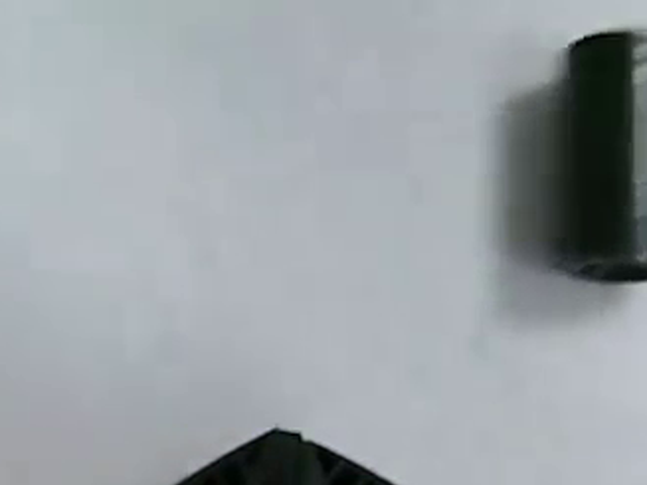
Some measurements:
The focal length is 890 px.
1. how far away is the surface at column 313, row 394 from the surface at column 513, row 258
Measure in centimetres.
3.9 cm
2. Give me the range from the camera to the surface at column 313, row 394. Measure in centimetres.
14.0 cm
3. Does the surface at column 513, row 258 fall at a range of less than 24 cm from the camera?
yes
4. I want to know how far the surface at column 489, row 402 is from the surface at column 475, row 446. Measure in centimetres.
0.7 cm
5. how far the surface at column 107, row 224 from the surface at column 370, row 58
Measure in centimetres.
5.2 cm
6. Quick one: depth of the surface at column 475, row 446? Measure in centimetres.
13.8 cm
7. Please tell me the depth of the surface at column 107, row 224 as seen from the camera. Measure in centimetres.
14.8 cm
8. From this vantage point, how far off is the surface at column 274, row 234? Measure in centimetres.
14.7 cm
